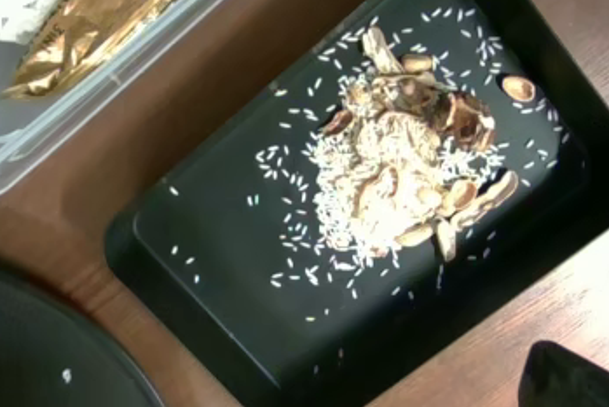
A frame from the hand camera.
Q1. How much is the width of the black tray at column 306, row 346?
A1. Approx. 19 cm.

